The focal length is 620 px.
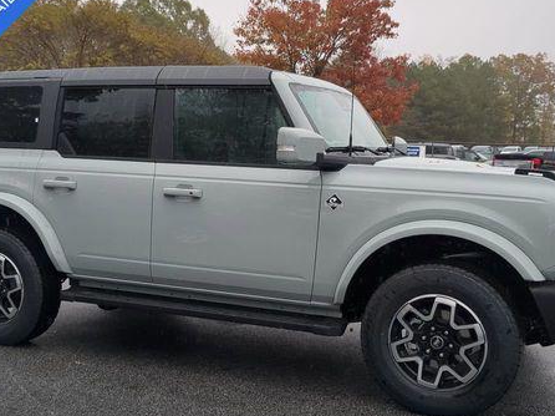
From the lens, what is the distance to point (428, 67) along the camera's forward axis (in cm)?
6289

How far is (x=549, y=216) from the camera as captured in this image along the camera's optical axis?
11.0 ft

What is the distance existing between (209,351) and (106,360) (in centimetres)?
77

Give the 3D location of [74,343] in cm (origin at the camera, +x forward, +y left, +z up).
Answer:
(483, 160, -106)

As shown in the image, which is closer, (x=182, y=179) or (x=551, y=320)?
(x=551, y=320)

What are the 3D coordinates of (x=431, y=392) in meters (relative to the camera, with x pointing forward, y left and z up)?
(3.57, -0.89, -1.07)

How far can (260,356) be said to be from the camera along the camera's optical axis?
4.62 metres

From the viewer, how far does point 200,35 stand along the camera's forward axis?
4962 centimetres

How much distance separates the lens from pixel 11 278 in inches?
181

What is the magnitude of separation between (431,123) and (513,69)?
1845cm

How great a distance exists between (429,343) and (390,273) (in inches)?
22.5

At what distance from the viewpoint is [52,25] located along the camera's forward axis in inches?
883

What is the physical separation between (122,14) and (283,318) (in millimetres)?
23129

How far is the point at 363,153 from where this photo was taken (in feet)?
14.0

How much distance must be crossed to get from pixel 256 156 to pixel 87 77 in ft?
4.91

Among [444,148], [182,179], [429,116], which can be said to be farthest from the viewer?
[429,116]

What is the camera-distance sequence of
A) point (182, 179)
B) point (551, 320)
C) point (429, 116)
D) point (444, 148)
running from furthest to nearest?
point (429, 116) → point (444, 148) → point (182, 179) → point (551, 320)

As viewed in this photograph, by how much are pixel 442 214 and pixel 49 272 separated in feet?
9.60

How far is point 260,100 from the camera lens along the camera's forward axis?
4055mm

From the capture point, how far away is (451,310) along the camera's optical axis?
353cm

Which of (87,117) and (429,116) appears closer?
(87,117)

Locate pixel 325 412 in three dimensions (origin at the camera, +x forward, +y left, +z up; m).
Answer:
(3.62, -0.28, -1.21)
